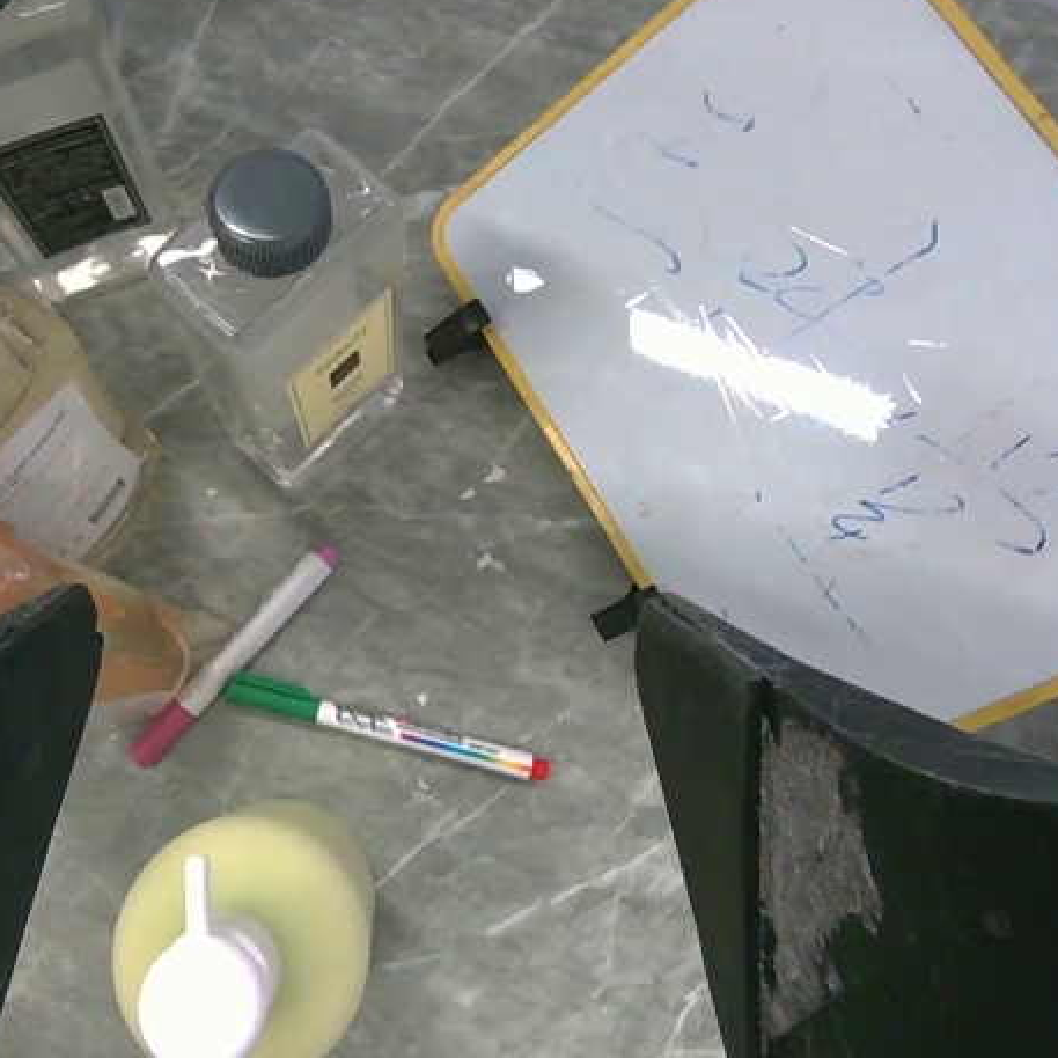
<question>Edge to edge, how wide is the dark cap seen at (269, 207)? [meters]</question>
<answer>About 0.035m.</answer>
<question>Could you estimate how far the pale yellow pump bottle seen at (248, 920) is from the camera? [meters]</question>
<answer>About 0.246m.</answer>
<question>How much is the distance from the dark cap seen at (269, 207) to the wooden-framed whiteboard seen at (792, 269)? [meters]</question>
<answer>About 0.212m.</answer>
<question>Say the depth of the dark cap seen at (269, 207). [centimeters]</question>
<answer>About 25.8cm.</answer>
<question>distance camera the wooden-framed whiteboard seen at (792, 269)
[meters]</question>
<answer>About 0.352m.</answer>
